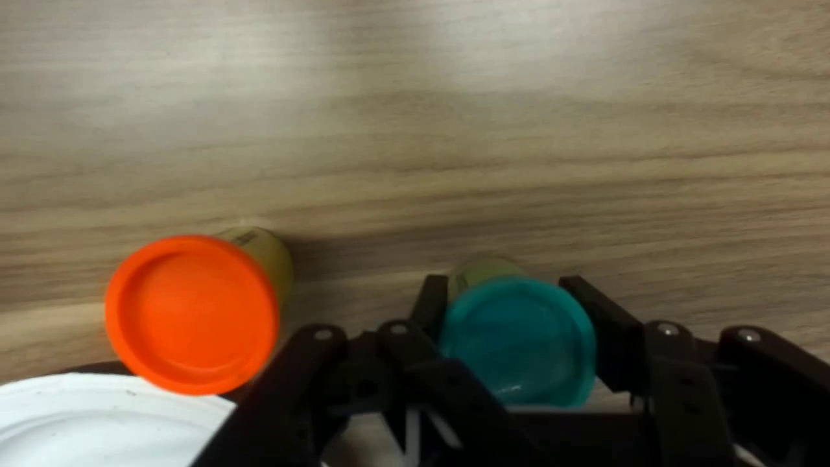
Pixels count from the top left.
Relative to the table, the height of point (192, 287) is 5.1 cm.
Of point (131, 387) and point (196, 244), point (131, 387) is lower.
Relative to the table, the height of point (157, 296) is 5.0 cm.
